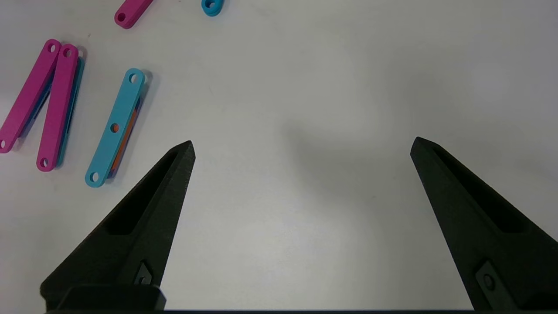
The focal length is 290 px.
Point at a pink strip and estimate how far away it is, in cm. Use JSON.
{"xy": [64, 73], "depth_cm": 27.9}
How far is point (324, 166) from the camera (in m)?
0.238
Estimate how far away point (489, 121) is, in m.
0.218
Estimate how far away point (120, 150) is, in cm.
27.0
